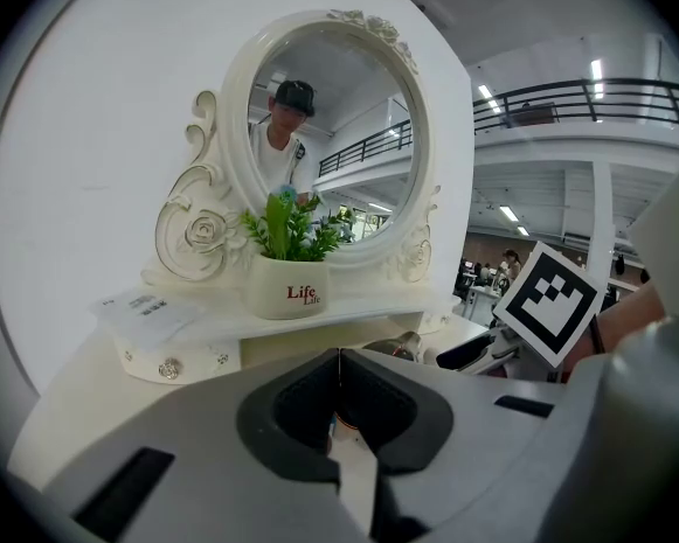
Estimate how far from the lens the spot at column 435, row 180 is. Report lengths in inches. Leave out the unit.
18.0
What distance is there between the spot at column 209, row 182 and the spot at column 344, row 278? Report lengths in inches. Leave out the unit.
12.2
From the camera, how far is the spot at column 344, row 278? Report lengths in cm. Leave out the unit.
38.5
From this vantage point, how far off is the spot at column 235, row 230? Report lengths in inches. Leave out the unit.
10.2
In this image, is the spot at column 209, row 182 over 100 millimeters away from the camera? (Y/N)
Y.
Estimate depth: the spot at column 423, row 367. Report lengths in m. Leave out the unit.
0.079
